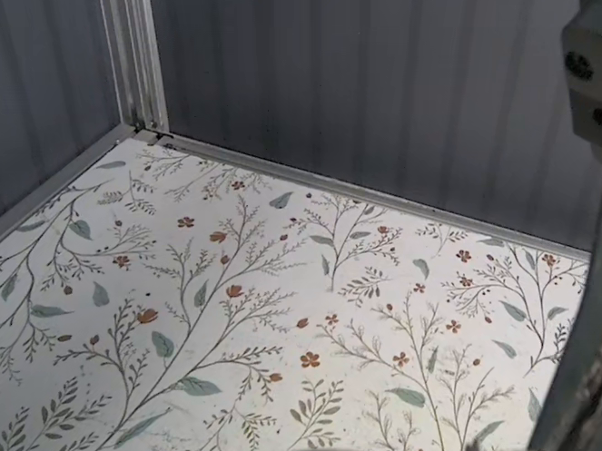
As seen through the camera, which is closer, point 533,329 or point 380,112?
point 533,329

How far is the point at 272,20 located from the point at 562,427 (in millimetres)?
665

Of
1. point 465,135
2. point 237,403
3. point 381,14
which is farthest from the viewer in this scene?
point 465,135

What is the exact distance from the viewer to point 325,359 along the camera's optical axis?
56.4 centimetres

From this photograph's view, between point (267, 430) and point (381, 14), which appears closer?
point (267, 430)

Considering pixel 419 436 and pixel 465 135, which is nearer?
pixel 419 436

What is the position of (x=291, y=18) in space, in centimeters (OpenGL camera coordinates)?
(-0.6, 22.0, -70.1)

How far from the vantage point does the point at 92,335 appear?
23.54 inches

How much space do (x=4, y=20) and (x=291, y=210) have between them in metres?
0.318

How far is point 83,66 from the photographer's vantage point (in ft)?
2.531

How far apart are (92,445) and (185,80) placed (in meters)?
0.440

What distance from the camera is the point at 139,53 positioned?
31.60 inches

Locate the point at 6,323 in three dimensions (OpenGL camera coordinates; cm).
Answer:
(-23.3, -7.2, -61.0)

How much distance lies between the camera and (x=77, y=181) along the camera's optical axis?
2.449 ft

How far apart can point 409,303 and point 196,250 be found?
0.219 metres

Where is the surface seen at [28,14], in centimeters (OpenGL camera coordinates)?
(-25.7, 20.1, -68.4)

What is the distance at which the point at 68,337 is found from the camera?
59.7cm

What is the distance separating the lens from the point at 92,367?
57.4 cm

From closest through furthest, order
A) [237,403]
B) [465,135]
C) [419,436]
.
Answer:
1. [419,436]
2. [237,403]
3. [465,135]

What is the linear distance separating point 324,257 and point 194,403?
7.23 inches

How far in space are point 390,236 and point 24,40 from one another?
41.0 centimetres

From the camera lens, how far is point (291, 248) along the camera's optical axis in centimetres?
66.4

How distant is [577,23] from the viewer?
12.0 cm
